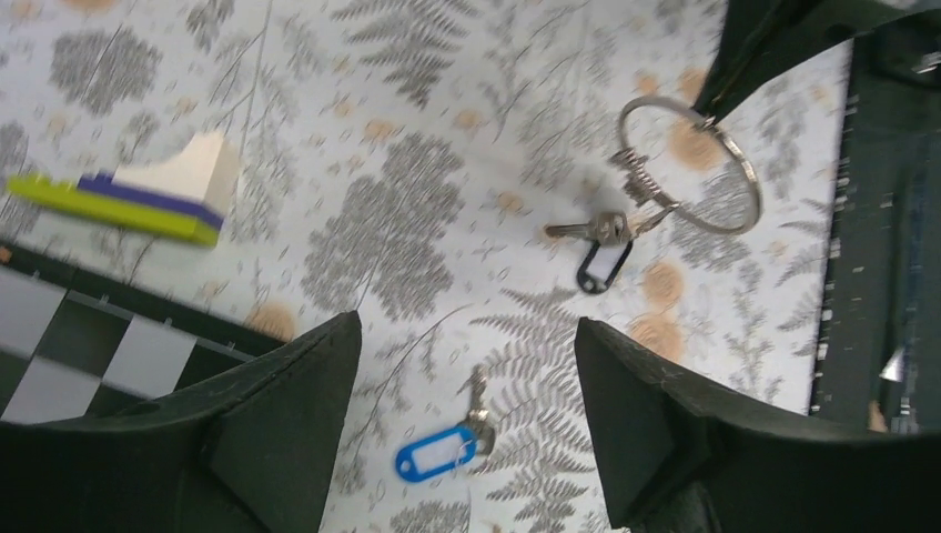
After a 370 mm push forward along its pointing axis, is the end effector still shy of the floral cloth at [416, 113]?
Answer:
no
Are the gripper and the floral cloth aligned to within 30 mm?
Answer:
no
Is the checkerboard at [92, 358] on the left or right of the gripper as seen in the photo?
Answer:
left
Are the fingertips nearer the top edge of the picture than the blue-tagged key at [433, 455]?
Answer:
yes
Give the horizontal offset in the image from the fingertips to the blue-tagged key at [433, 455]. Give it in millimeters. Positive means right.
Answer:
-21
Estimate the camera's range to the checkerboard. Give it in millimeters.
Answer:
247
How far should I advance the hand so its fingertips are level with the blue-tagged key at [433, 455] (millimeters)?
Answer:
15
